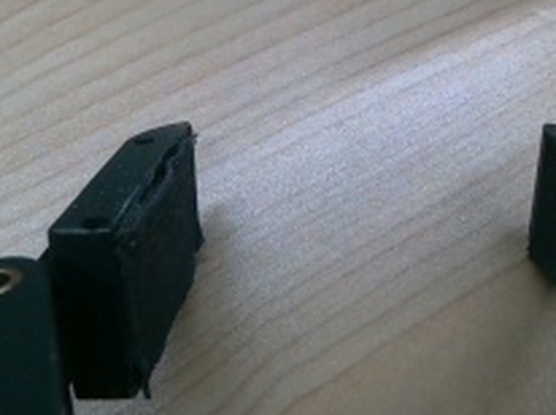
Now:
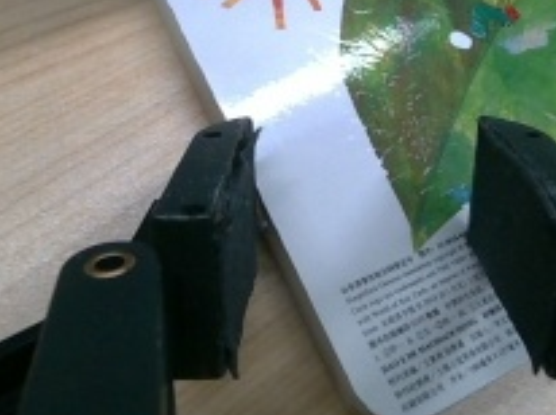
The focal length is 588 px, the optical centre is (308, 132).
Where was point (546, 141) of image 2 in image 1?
on the gripper
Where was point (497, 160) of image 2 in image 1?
on the gripper
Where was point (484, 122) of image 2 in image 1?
on the gripper
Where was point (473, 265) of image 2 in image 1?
moved
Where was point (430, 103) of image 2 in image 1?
out of view
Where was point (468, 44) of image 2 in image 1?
out of view
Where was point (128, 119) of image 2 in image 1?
out of view
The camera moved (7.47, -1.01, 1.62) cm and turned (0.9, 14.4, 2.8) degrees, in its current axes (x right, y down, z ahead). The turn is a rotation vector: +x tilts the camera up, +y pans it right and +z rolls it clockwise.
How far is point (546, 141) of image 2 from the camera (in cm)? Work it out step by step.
In image 1: it moves with the camera, so can't triangulate
Estimated depth ≈ 8.7 cm
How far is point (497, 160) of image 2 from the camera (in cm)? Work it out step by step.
In image 1: it moves with the camera, so can't triangulate
Estimated depth ≈ 8.7 cm
